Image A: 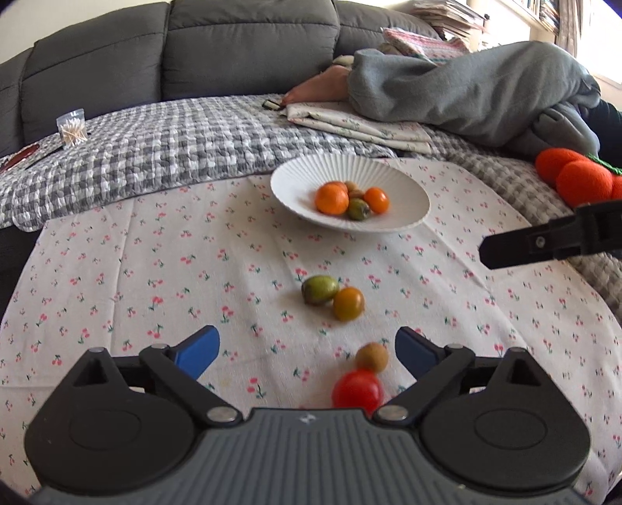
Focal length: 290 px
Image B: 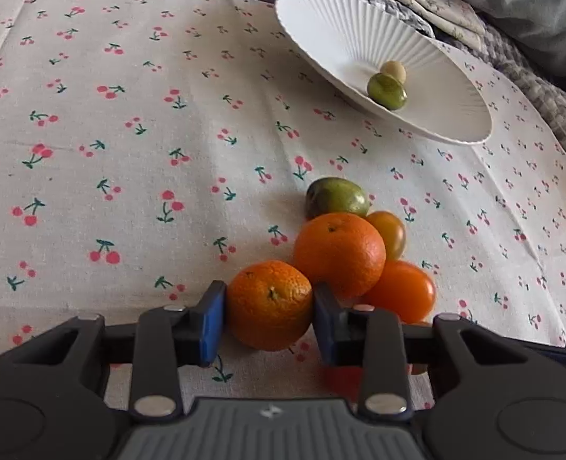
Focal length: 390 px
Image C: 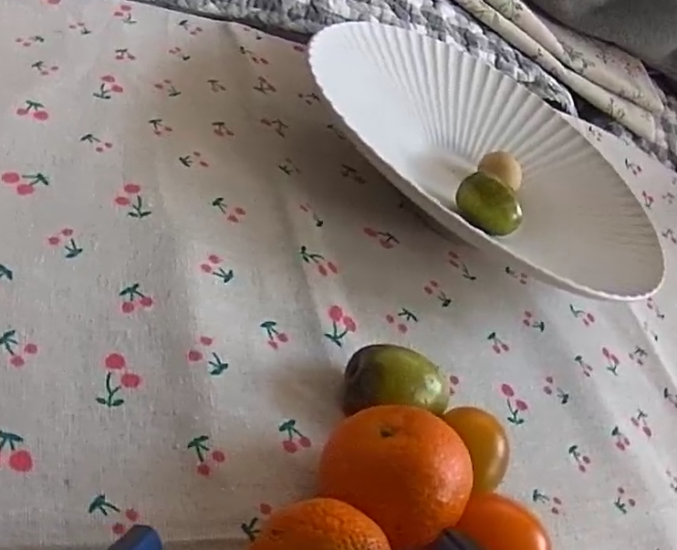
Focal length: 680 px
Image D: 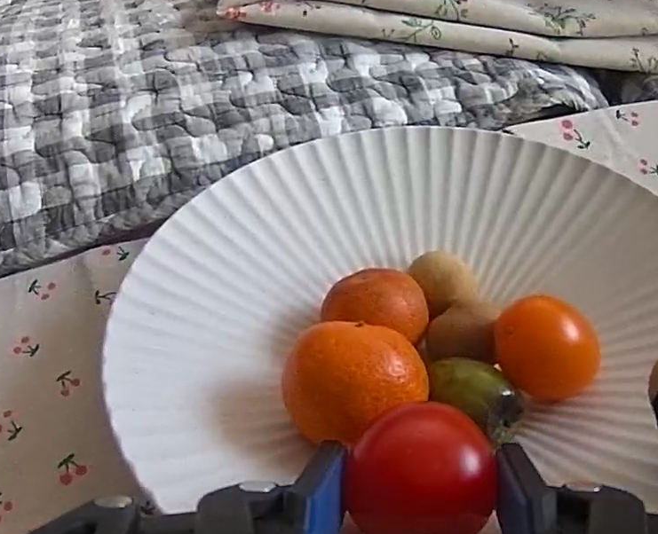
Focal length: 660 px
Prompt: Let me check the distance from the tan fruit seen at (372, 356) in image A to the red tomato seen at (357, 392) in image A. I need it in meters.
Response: 0.035

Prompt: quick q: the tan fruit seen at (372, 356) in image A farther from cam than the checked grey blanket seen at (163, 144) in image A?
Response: no

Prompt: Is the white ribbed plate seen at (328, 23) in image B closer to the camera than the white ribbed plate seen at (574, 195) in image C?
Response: yes

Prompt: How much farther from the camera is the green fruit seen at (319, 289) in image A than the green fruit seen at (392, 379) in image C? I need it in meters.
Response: 0.051

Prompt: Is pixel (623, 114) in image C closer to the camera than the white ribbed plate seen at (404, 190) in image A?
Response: no

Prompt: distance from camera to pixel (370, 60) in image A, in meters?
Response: 0.520

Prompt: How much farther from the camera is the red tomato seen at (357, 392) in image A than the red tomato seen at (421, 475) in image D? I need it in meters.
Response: 0.053

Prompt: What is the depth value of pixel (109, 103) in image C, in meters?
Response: 0.291

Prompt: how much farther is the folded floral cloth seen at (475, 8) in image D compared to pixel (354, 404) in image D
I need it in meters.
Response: 0.178

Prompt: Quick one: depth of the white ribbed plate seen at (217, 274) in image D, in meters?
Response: 0.243

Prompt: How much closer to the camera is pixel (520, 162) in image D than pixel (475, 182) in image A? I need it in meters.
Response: 0.202

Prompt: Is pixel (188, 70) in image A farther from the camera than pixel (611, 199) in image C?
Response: yes

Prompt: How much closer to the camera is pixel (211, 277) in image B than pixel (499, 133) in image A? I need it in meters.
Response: 0.372

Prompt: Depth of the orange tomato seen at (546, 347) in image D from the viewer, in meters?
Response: 0.196

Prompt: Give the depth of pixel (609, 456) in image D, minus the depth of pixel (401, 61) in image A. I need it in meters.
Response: -0.359

